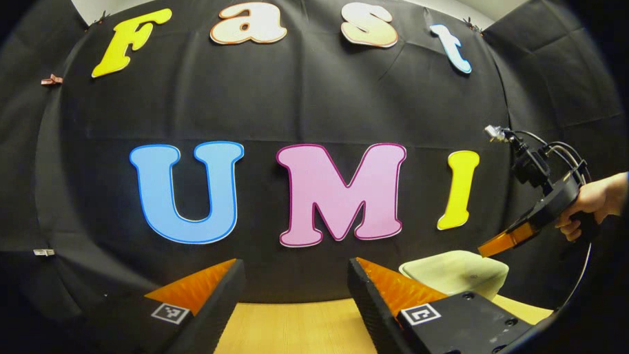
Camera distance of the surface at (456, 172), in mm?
roughly 620 millimetres
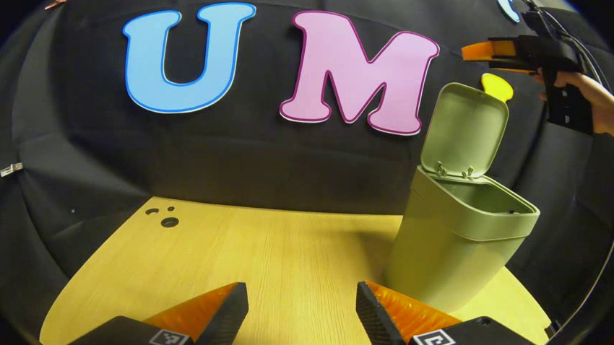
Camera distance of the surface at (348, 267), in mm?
roughly 471 millimetres
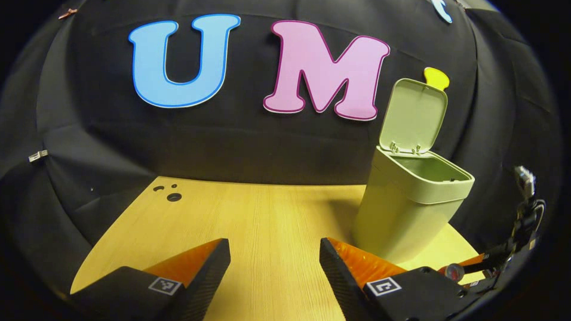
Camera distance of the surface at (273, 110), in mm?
roughly 505 millimetres
